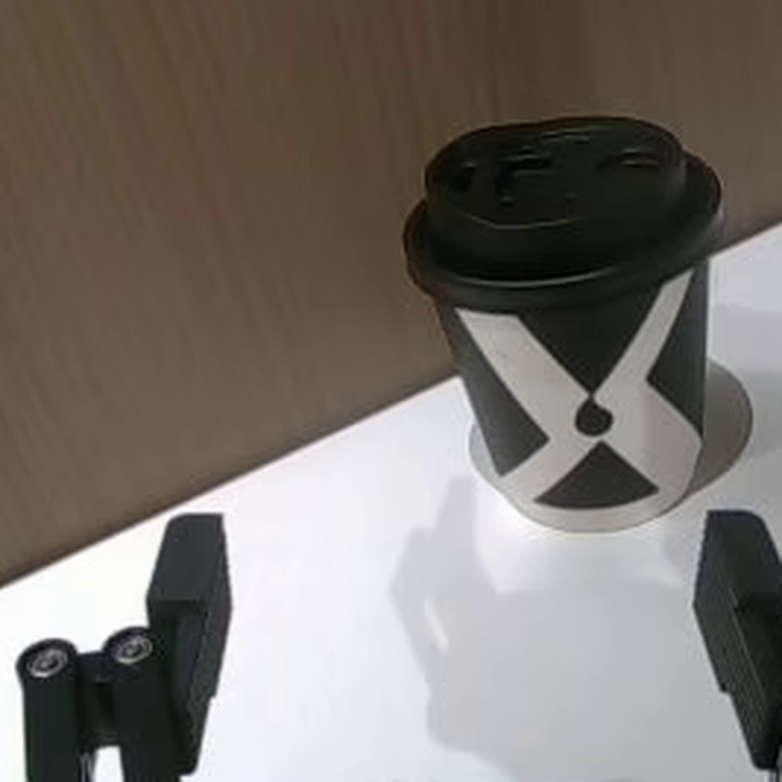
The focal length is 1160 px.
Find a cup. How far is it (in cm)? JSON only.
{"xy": [581, 341], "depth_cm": 30.1}
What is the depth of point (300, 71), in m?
0.369
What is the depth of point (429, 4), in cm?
38.0
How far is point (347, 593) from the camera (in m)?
0.346
